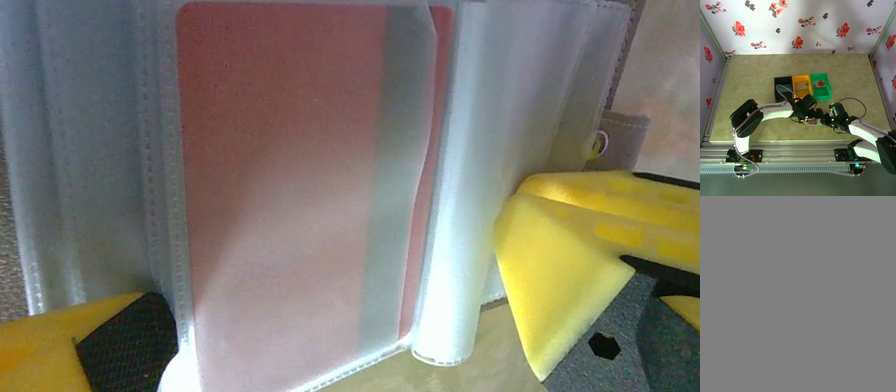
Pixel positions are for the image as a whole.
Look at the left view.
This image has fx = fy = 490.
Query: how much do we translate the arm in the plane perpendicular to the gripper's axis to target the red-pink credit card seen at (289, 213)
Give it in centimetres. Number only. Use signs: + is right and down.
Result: (-2.3, -1.1)
